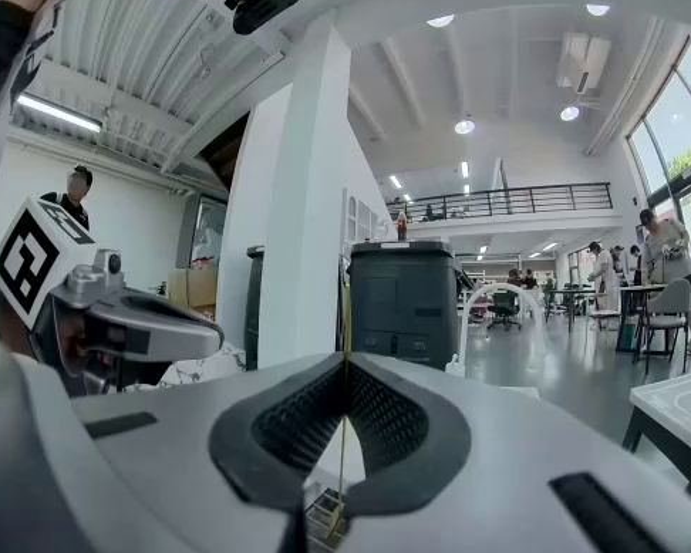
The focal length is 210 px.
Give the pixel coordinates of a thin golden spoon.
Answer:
[343,435]

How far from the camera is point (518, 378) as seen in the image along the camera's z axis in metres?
1.753

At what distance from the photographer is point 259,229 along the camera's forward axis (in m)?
1.653

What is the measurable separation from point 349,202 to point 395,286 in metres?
1.571

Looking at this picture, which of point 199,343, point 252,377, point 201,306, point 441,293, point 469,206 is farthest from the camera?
point 469,206

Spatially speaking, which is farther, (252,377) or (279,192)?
(279,192)

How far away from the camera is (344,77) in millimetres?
918

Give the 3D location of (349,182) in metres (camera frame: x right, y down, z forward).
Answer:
(0.039, -1.100, 2.367)

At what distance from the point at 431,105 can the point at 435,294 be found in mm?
5739

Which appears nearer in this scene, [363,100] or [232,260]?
[232,260]

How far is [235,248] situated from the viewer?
4.889 ft

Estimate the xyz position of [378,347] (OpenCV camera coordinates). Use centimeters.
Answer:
(15.7, 34.0, 100.2)

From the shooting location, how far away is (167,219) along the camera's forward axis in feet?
9.968

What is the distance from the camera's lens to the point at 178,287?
1.418m

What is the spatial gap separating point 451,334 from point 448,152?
586.9cm

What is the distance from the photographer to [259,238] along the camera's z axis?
1655mm

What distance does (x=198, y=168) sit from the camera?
259.6 centimetres

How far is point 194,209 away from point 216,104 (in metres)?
1.151
